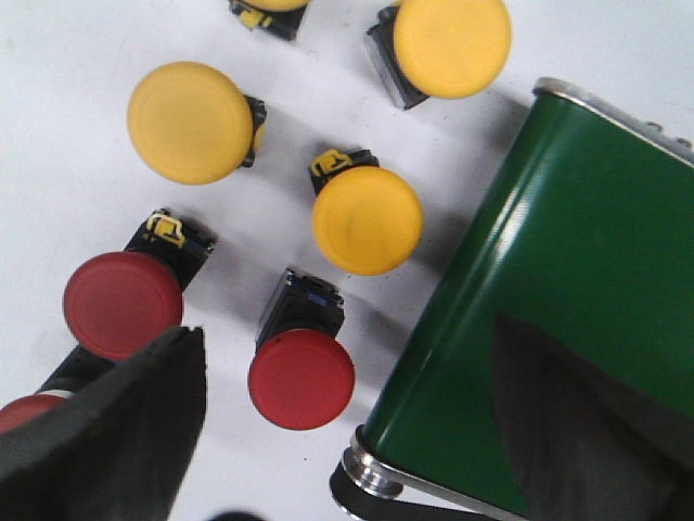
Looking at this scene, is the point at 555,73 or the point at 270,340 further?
the point at 555,73

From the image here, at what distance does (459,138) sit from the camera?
253 mm

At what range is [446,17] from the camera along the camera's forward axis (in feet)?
0.557

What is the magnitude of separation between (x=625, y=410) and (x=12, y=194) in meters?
0.251

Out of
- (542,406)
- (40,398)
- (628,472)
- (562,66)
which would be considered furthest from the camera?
(562,66)

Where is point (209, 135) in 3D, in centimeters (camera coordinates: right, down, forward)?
(-4.4, -3.2, 16.9)

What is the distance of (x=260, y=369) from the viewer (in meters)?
0.188

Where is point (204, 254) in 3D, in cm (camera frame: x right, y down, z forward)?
(-6.2, 0.8, 22.8)

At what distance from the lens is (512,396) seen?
11.1 cm

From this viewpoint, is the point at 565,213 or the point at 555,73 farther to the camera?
the point at 555,73

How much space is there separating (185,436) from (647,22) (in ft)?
0.870

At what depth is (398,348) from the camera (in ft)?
0.892

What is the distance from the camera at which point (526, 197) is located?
19.1 cm

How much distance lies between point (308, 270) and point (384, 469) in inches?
3.80

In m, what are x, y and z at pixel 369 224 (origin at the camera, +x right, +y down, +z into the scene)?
(0.007, -0.004, 0.181)

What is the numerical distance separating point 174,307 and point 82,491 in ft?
0.378

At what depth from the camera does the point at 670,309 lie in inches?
8.06

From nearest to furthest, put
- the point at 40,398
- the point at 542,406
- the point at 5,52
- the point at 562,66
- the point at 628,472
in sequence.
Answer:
the point at 628,472, the point at 542,406, the point at 40,398, the point at 5,52, the point at 562,66

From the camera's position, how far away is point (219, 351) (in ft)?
0.866

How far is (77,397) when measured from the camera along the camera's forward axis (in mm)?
81

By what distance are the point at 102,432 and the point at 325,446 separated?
0.739 feet

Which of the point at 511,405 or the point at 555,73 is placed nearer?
the point at 511,405

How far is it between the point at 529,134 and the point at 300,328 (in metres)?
0.112
